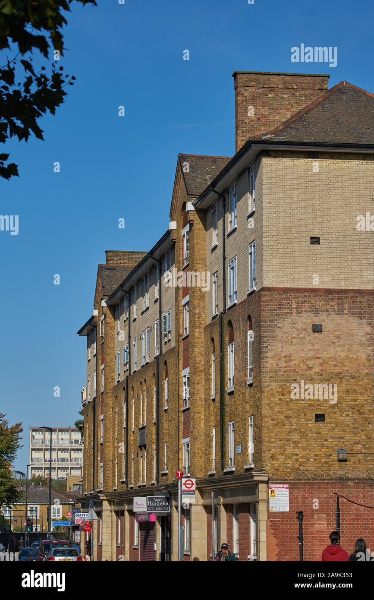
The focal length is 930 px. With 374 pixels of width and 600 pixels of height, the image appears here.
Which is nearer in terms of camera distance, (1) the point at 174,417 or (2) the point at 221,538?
(2) the point at 221,538

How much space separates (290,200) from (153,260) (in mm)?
18771

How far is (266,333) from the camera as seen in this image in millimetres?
30344

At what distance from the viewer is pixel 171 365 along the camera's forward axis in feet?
144

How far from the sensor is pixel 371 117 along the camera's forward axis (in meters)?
34.1

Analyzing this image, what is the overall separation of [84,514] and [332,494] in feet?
105

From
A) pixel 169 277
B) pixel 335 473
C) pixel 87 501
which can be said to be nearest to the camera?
pixel 335 473

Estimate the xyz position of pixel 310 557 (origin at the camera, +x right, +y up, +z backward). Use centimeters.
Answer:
(383, -799, -2877)

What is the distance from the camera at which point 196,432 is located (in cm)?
3828

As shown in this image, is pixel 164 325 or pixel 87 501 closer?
pixel 164 325

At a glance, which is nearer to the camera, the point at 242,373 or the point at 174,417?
the point at 242,373

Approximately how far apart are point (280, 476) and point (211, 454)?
7.81 m

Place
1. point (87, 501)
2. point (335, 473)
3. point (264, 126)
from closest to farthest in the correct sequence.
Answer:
point (335, 473) → point (264, 126) → point (87, 501)

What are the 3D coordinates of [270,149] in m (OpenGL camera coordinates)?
(2.83, 5.08, -31.38)

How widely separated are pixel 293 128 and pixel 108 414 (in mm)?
33147

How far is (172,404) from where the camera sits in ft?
142

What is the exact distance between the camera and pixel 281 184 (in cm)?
3138

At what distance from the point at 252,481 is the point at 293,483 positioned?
1.32m

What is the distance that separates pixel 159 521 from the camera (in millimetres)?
45875

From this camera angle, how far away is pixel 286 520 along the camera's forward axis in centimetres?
2891

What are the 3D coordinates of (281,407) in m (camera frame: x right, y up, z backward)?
(3.03, -3.46, -29.94)

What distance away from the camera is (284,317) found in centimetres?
3052

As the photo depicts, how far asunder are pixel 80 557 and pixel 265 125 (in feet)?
61.0
